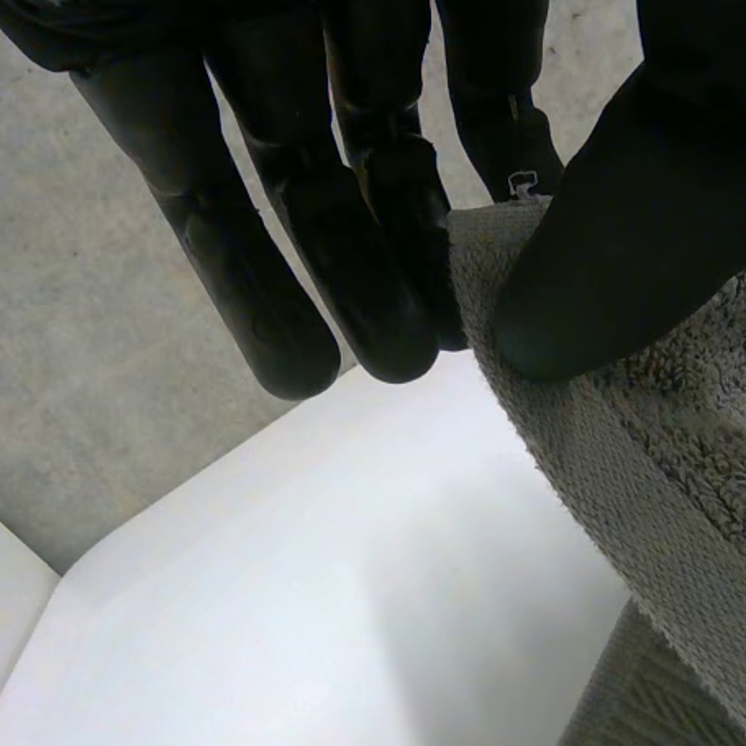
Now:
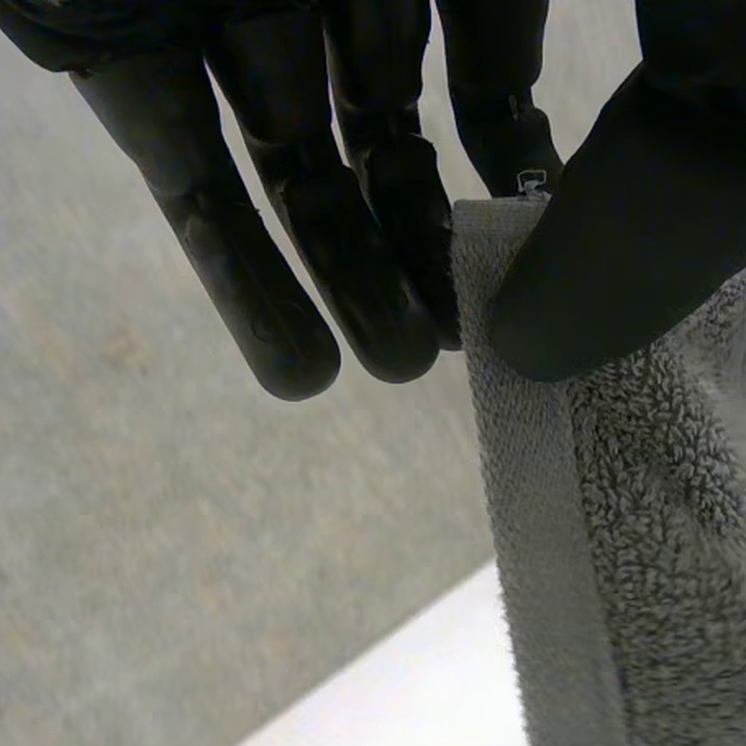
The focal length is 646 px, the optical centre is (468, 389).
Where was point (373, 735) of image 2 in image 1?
[375, 415]
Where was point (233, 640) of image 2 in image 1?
[219, 337]
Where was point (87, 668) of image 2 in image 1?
[58, 359]
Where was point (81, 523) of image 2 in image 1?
[21, 191]
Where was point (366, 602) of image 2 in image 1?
hidden
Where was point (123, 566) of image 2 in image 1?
[81, 246]
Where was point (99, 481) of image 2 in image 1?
[34, 138]
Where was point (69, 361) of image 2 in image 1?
out of view
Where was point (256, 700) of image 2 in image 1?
[250, 403]
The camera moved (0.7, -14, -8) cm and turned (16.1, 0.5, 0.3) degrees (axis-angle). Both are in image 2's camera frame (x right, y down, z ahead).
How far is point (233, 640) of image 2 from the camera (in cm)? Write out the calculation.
Same point in image 1: (219, 337)
Lens distortion: small
Without the rotation = (219, 337) rotated by (-16.1, -0.5, -0.3) degrees = (208, 522)
Disparity in y = 522 - 640 = -118 px
Pixels from centre = 522 - 389 = 133 px
Depth = (focal length × move down - pixels from centre × move ahead) / disparity = (646 × (-14) - 133 × (-8)) / (-118) = (-9044 - (-1064)) / (-118) = -7980 / (-118) = 67.6 cm
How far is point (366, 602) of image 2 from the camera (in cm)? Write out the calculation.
Same point in image 1: hidden, so can't triangulate
Depth ≈ 70.6 cm
